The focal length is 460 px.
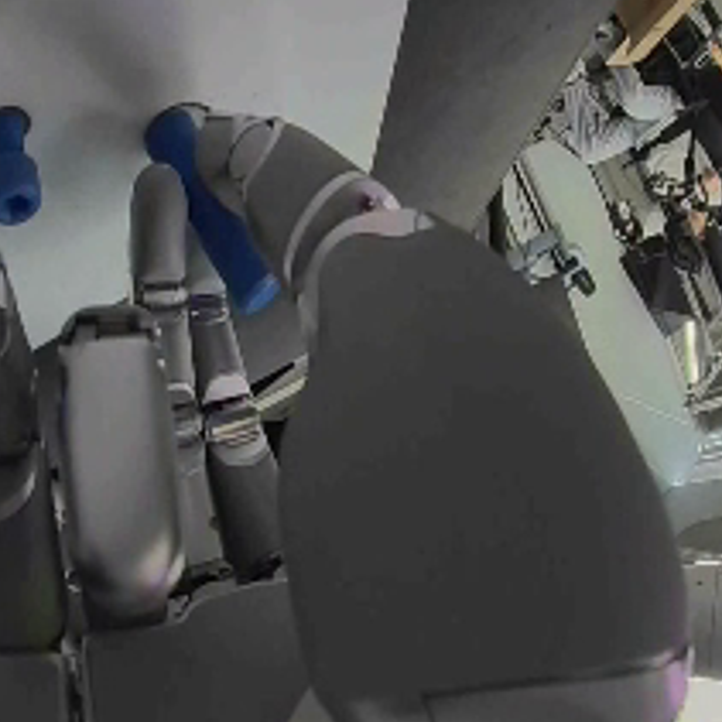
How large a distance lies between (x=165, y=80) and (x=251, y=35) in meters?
0.025

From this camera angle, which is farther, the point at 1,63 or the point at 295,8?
the point at 295,8

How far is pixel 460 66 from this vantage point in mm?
195

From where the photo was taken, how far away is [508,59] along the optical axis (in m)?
0.209

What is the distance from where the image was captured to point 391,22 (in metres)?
0.139

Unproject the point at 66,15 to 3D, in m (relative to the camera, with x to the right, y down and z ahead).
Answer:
(-0.060, -0.057, 0.071)

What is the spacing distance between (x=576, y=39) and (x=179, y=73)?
0.225m

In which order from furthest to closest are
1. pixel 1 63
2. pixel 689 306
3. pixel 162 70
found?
pixel 689 306, pixel 162 70, pixel 1 63

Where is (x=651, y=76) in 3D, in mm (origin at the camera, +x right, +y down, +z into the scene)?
(1491, -1095, 1880)

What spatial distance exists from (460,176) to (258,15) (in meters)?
0.250

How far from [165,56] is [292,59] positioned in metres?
0.045

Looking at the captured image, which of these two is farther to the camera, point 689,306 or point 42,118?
point 689,306

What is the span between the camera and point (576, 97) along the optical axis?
6.952 feet

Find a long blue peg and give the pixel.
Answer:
(207, 203)

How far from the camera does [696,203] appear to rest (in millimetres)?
2118

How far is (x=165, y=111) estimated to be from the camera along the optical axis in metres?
0.111

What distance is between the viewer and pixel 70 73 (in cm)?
8.3

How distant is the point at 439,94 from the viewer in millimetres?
208
